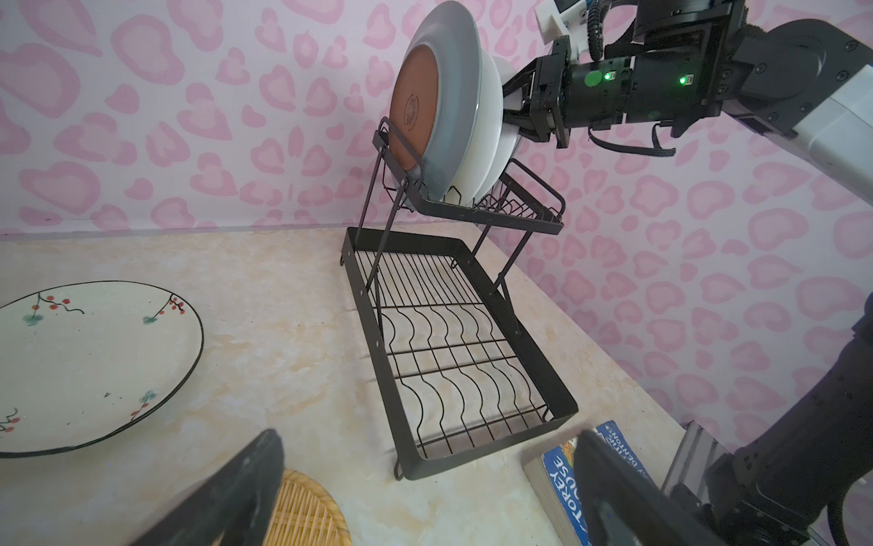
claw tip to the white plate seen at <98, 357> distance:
44 cm.
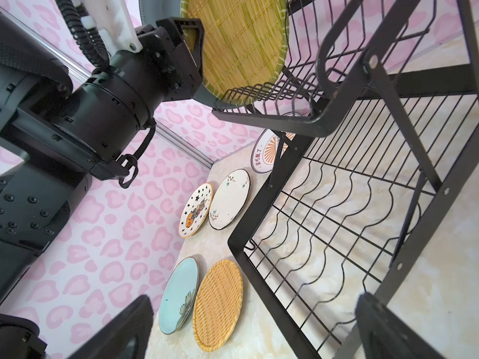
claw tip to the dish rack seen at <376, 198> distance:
30 cm.
